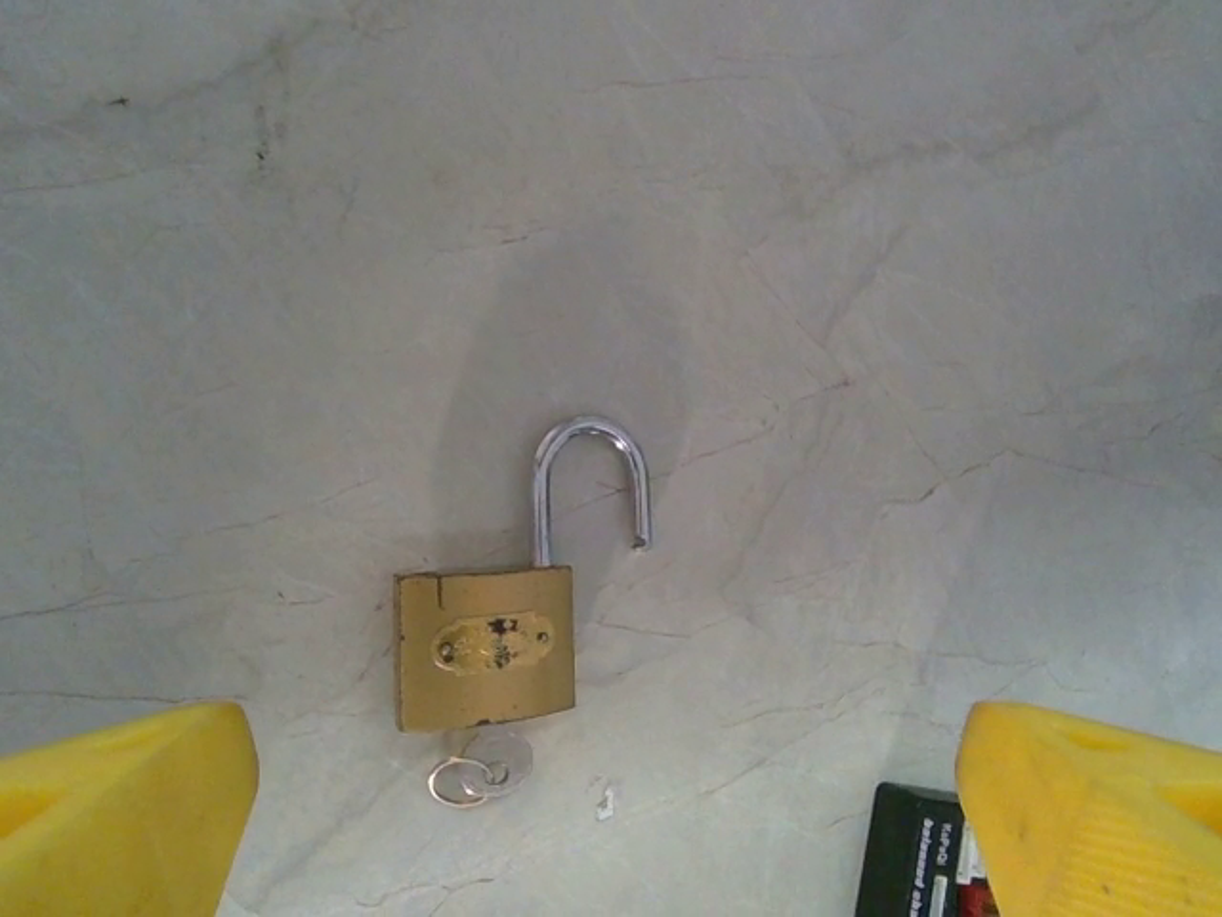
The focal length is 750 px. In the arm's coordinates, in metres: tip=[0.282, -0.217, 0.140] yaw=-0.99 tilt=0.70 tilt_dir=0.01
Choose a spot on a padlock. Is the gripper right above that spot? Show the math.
Padlock: at (482, 646)
Going straight down, the gripper lands at: (429, 648)
Error right in the picture: about 0.013 m
Error up in the picture: about 0.000 m
Picture right, in the arm's axes = (cos(yaw), sin(yaw)) = (cos(-0.99), sin(-0.99)) = (0.549, -0.836)
Picture up, in the arm's axes = (-sin(yaw), cos(yaw)) = (0.836, 0.549)
Move = error right * picture right + error up * picture up = 0.013 * (0.549, -0.836) + 0.000 * (0.836, 0.549) = (0.007, -0.011) m
Target = tip + move = (0.282, -0.217) + (0.007, -0.011) = (0.289, -0.228) m
Length of the move = sqrt(0.007^2 + (-0.011)^2) = 0.013 m
Lined up (within 0.02 m)? 0.013 < 0.02, so yes
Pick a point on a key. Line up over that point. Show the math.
Key: at (482, 770)
Going straight down, the gripper lands at: (429, 648)
Error right in the picture: about 0.018 m
Error up in the picture: about -0.036 m
Picture right, in the arm's axes = (cos(yaw), sin(yaw)) = (cos(-0.99), sin(-0.99)) = (0.549, -0.836)
Picture up, in the arm's axes = (-sin(yaw), cos(yaw)) = (0.836, 0.549)
Move = error right * picture right + error up * picture up = 0.018 * (0.549, -0.836) + (-0.036) * (0.836, 0.549) = (-0.020, -0.035) m
Target = tip + move = (0.282, -0.217) + (-0.020, -0.035) = (0.262, -0.252) m
Length of the move = sqrt((-0.020)^2 + (-0.035)^2) = 0.040 m
Lined up before the move (within 0.02 m)? 0.040 >= 0.02, so no
